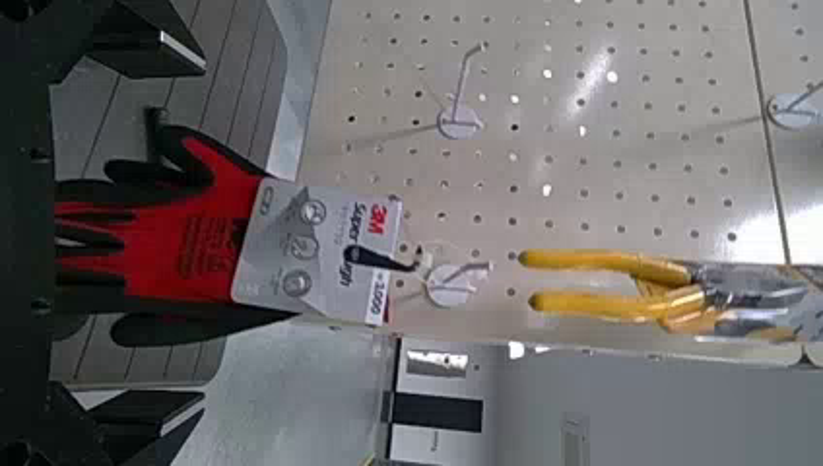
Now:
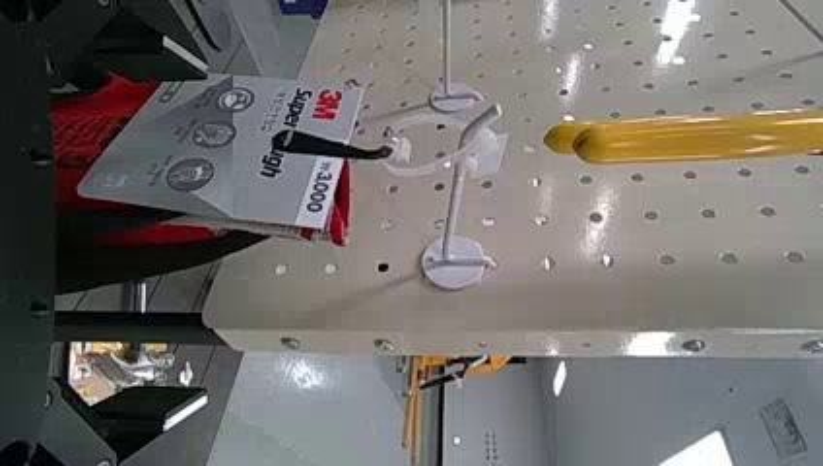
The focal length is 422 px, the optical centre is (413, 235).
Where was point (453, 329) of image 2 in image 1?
[444, 334]
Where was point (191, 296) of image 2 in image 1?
hidden
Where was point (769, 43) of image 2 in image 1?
[721, 99]
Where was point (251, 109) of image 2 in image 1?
[325, 222]
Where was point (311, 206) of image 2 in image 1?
[373, 309]
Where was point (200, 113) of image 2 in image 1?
[292, 227]
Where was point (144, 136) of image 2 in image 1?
[260, 249]
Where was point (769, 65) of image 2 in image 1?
[713, 124]
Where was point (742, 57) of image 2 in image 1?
[696, 111]
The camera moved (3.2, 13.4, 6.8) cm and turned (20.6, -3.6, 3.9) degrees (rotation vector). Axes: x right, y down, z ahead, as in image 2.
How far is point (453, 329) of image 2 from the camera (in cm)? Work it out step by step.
Same point in image 1: (444, 334)
Lens distortion: small
Corrected for the turn = (444, 334) rotated by (-20.6, 3.6, -3.9) degrees = (492, 515)
Disparity in y = 515 - 329 = 186 px
Pixels from centre = 515 - 235 = 280 px
Depth = (focal length × move down - pixels from centre × move ahead) / disparity = (422 × 13.4 - 280 × 6.8) / 186 = (5654.8 - 1904) / 186 = 3750.8 / 186 = 20.2 cm
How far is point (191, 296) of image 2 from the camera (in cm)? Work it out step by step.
Same point in image 1: hidden, so can't triangulate
Depth ≈ 62.9 cm
